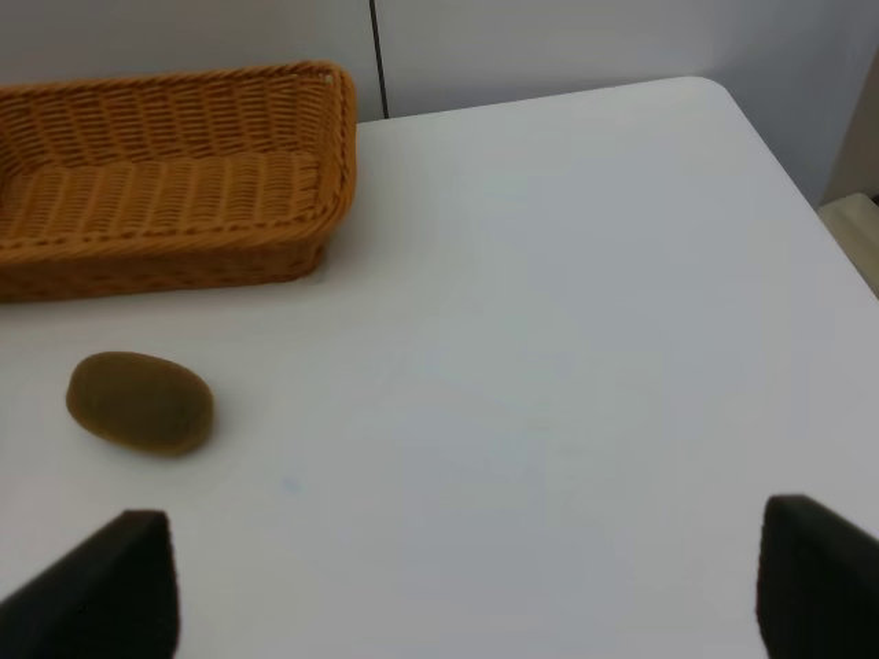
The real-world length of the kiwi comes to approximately 7.6cm.
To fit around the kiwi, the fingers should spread 4.9cm.
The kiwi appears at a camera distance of 43.0cm.
